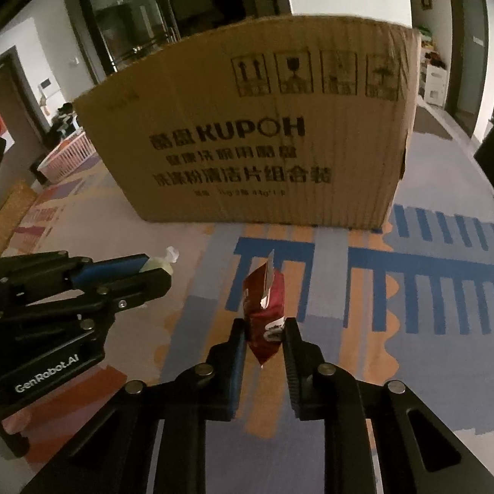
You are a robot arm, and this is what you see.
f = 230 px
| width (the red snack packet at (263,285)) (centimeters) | 1.9 |
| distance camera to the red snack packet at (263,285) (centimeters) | 10.6 |
